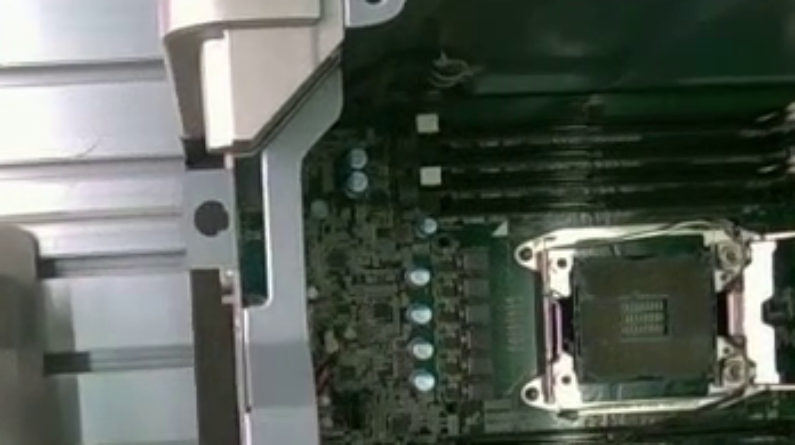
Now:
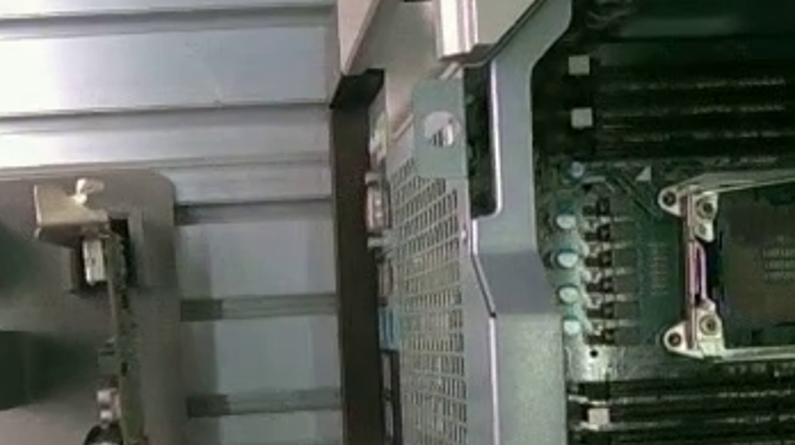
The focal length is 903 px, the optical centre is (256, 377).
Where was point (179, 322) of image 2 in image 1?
[42, 376]
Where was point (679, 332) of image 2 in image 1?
[536, 386]
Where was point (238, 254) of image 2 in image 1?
[104, 307]
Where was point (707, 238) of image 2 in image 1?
[562, 293]
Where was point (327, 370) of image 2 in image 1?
[192, 423]
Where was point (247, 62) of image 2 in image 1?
[110, 117]
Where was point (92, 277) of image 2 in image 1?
out of view
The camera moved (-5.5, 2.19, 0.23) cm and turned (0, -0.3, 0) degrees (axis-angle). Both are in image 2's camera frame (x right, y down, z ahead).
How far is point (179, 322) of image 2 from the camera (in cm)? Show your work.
In image 1: (42, 376)
Lens distortion: small
Corrected for the turn = (42, 376) rotated by (0, 0.3, 0) degrees = (47, 376)
Shift in x = 47 - 179 = -132 px
Pixels from centre = 47 - 256 = -209 px
Depth = (focal length * move right - pixels from centre * move ahead) / shift = (903 * (-5.5) - (-209) * 0.23) / (-132) = (-4966.5 - (-48.07)) / (-132) = -4918.43 / (-132) = 37.3 cm
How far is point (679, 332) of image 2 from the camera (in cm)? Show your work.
In image 1: (536, 386)
Lens distortion: small
Corrected for the turn = (536, 386) rotated by (0, 0.3, 0) degrees = (541, 386)
Shift in x = 541 - 679 = -138 px
Pixels from centre = 541 - 256 = 285 px
Depth = (focal length * move right - pixels from centre * move ahead) / shift = (903 * (-5.5) - 285 * 0.23) / (-138) = (-4966.5 - 65.55) / (-138) = -5032.05 / (-138) = 36.5 cm
